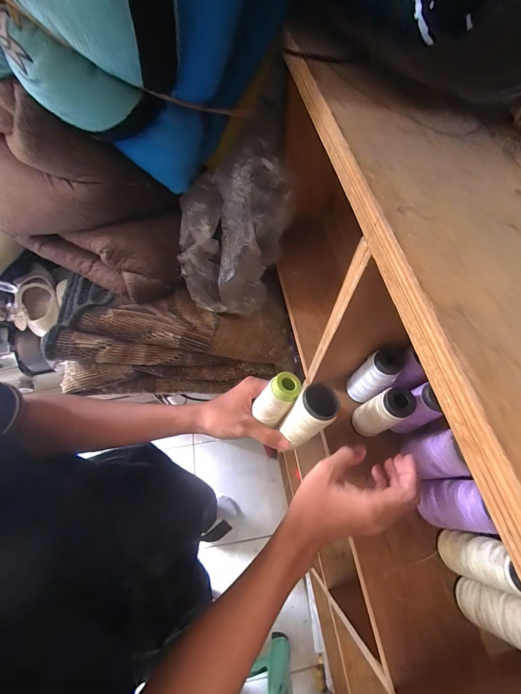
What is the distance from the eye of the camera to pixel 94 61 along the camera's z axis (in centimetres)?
24.1

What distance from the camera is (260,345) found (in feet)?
1.616

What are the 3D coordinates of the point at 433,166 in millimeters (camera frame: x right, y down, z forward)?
(112, -117, 187)

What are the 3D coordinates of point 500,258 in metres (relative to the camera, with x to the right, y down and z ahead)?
(0.130, -0.048, 0.156)

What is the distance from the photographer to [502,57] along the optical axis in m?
0.156

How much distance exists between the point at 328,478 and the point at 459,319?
220 mm

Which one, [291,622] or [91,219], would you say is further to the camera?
[291,622]

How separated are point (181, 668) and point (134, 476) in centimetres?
22.8

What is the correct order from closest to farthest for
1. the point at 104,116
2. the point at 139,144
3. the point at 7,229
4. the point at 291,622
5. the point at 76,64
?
the point at 76,64 < the point at 104,116 < the point at 139,144 < the point at 7,229 < the point at 291,622

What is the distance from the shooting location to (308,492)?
305 millimetres

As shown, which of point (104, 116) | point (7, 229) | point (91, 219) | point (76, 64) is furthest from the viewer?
point (7, 229)

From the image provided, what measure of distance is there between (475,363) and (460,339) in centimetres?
1.2

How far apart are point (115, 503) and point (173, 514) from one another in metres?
0.093

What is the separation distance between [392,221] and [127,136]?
29.3 cm

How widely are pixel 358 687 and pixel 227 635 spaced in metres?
0.486

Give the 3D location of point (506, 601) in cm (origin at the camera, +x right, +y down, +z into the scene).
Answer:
(22.0, 22.7, 25.8)

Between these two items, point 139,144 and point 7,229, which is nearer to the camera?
point 139,144

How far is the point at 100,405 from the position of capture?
1.218 feet

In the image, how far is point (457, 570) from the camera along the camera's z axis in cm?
31.6

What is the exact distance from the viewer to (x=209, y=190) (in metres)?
0.425

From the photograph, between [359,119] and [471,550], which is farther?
[471,550]

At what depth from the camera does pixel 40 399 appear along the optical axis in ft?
1.164

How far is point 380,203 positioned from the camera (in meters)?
0.173
